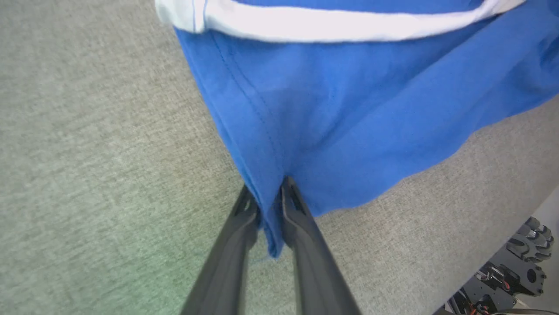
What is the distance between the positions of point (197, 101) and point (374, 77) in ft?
0.354

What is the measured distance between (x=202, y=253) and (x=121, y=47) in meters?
0.129

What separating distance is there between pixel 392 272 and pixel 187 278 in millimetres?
121

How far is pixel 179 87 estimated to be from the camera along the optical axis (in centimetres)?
12.4

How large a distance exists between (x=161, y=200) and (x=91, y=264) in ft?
0.147

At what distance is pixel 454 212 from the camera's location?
0.474ft

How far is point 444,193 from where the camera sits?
0.470 feet

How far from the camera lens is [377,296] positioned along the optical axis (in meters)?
0.129

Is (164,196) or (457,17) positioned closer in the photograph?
(164,196)

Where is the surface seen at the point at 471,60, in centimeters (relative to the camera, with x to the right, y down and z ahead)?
(13.1, -6.2, 14.0)

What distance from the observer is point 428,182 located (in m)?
0.140

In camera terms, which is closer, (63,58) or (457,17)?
(63,58)

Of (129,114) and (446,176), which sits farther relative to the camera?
(446,176)

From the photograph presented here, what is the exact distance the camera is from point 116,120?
116mm

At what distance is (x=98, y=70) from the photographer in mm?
121

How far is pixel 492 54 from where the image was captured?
141mm

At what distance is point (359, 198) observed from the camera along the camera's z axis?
0.124 m

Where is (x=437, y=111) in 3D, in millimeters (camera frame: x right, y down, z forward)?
(101, -26, 133)

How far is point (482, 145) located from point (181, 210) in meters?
0.210

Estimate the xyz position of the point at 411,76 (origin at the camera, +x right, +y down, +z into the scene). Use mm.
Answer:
(89, -51, 141)
